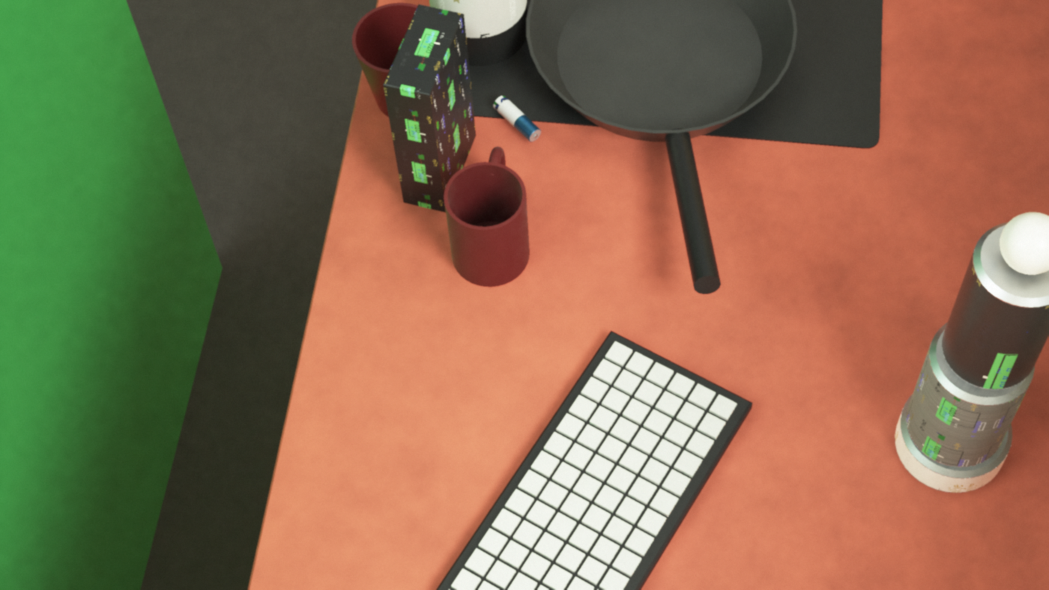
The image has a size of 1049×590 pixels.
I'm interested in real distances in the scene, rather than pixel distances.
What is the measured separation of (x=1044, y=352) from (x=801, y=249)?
0.702 feet

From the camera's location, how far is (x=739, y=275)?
54.91 inches

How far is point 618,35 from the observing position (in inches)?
60.03

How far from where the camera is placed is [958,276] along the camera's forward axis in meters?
1.386

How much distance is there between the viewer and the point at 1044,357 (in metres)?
1.344

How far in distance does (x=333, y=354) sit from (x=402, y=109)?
21.1 cm

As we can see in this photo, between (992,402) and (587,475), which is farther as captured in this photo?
(587,475)

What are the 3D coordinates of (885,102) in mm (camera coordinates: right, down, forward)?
(322, -171, 1482)

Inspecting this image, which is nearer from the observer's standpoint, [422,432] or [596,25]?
[422,432]

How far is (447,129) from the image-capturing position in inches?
54.14

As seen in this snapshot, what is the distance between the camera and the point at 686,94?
1487 mm

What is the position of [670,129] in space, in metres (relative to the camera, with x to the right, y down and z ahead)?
(0.129, -0.146, 1.468)

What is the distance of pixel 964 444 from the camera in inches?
48.11

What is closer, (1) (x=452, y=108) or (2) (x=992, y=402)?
(2) (x=992, y=402)

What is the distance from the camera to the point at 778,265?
1398 mm

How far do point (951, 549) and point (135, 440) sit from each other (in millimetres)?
1130

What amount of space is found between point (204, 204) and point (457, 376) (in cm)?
117.2

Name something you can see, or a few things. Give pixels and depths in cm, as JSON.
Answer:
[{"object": "can", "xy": [996, 319], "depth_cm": 109.0}, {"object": "battery", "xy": [517, 118], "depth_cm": 146.8}]
